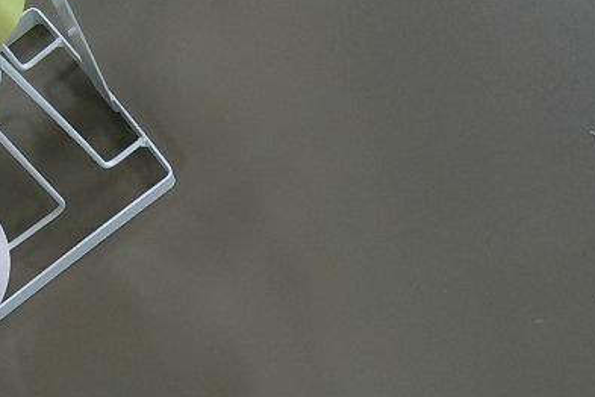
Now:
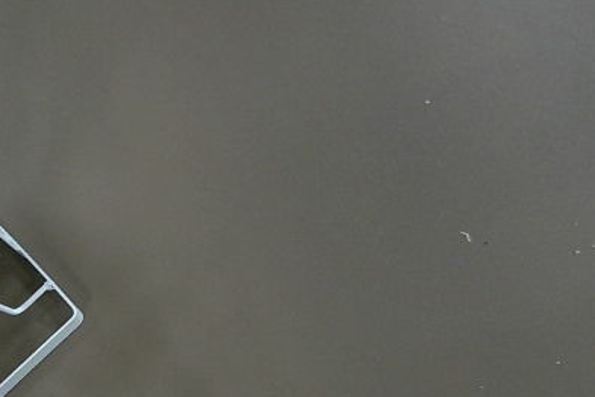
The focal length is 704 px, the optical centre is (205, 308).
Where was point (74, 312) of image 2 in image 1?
[168, 173]
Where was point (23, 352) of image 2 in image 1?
[109, 210]
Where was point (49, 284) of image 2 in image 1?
[143, 140]
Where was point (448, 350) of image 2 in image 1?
[565, 253]
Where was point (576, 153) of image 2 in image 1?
out of view
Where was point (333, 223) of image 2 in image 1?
[455, 107]
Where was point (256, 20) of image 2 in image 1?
out of view
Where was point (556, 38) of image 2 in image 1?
out of view
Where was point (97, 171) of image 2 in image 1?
[203, 27]
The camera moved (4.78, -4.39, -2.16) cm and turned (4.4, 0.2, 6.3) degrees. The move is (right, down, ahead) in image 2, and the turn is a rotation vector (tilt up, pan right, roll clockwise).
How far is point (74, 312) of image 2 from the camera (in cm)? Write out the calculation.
Match in image 1: (168, 173)
Lens distortion: small
With the camera's turn undone = (168, 173) rotated by (-4.4, -0.2, -6.3) degrees = (154, 233)
Parallax in x = 154 − 74 = 80 px
Pixels from centre = 154 − 205 = -51 px
Depth = (focal length × move right − pixels from centre × move ahead) ÷ parallax = (704 × 4.78 − (-51) × (-2.16)) ÷ 80 = (3365.12 − 110.16) ÷ 80 = 3254.96 ÷ 80 = 40.7 cm
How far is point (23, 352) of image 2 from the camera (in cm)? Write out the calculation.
Match in image 1: (109, 210)
Lens distortion: small
With the camera's turn undone = (109, 210) rotated by (-4.4, -0.2, -6.3) degrees = (100, 276)
Parallax in x = 100 − 23 = 77 px
Pixels from centre = 100 − 205 = -105 px
Depth = (focal length × move right − pixels from centre × move ahead) ÷ parallax = (704 × 4.78 − (-105) × (-2.16)) ÷ 77 = (3365.12 − 226.8) ÷ 77 = 3138.32 ÷ 77 = 40.8 cm
